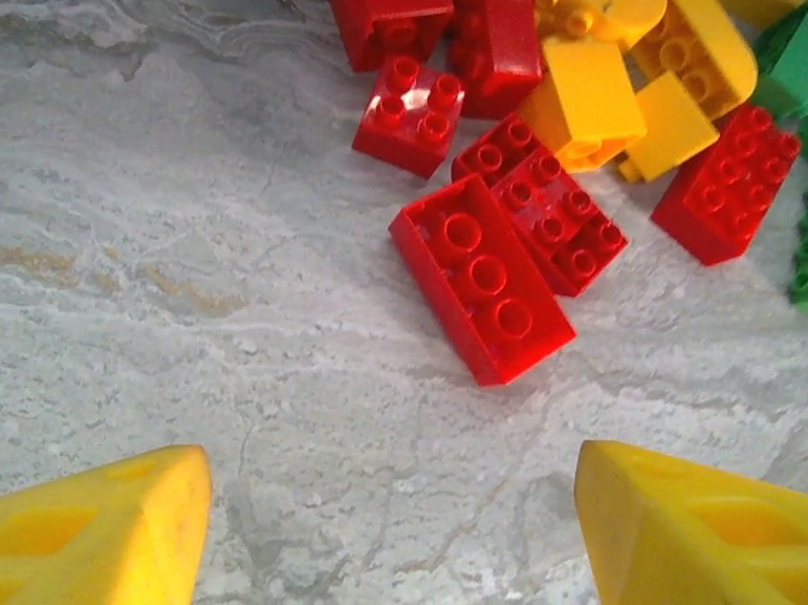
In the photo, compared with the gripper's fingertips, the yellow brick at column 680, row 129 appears higher.
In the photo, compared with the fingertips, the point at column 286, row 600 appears lower.
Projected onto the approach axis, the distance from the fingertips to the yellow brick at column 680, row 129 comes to 14.3 centimetres.
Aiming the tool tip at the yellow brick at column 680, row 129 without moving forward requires 11.0 centimetres to the right and 2.8 centimetres up.
